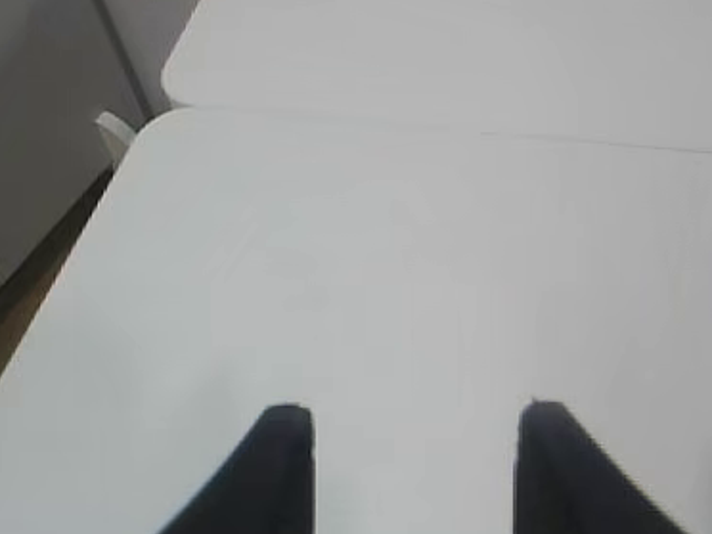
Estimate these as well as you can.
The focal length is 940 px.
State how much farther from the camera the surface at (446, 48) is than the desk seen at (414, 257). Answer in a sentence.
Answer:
Along the optical axis, the surface at (446, 48) is offset behind the desk seen at (414, 257) by 8.4 cm.
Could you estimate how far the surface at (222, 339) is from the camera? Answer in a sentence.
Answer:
The surface at (222, 339) sits 40.0 cm from the camera.
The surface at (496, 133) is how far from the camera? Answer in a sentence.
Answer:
The distance from the camera to the surface at (496, 133) is 45.5 cm.
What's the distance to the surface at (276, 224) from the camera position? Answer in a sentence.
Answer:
The range from the camera to the surface at (276, 224) is 43.6 cm.
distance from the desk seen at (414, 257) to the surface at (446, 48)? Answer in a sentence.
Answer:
The desk seen at (414, 257) and the surface at (446, 48) are 14.2 cm apart.
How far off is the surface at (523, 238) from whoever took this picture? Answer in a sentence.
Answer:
Judging by eye, the surface at (523, 238) is 41.2 cm from the camera.
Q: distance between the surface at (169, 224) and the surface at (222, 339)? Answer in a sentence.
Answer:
A string stretched from the surface at (169, 224) to the surface at (222, 339) would measure 7.4 cm.
